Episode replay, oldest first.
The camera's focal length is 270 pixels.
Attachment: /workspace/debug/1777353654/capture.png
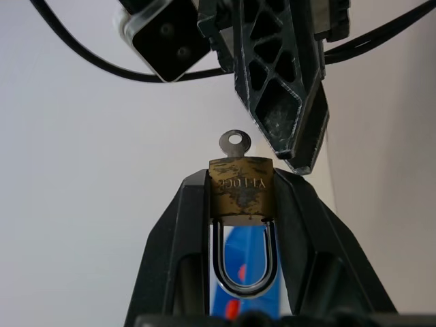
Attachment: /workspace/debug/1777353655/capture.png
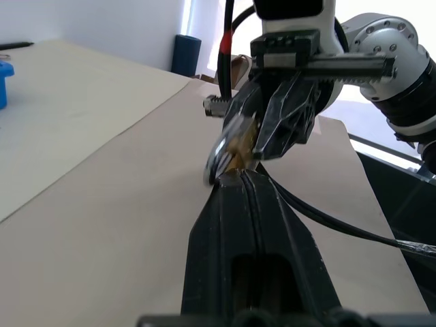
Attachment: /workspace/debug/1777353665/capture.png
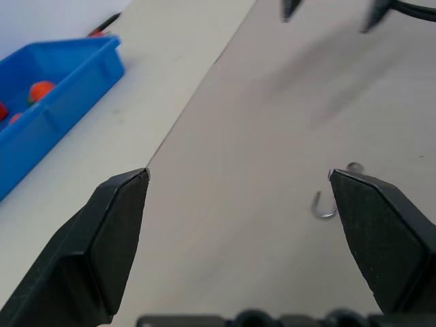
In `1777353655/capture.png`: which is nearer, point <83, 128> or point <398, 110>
Point <398, 110>.
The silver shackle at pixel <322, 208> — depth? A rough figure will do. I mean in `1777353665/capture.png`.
0.20 m.
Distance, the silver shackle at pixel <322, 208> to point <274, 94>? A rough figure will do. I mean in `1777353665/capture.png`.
0.17 m.
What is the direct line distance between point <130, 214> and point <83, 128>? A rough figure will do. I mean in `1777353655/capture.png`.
0.20 m.
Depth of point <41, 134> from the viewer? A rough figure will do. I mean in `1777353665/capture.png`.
0.37 m.
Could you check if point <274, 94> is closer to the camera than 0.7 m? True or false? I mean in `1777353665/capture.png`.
True.
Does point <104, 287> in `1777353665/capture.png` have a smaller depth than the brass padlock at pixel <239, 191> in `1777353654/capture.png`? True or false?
True.
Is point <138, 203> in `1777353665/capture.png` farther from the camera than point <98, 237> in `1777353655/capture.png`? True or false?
False.
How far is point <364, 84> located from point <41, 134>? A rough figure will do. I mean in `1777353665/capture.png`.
0.42 m.
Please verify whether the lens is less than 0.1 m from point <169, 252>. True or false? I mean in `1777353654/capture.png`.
True.
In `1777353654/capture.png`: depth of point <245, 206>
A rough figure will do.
0.09 m.
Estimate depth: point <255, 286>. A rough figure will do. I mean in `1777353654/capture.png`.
0.09 m.
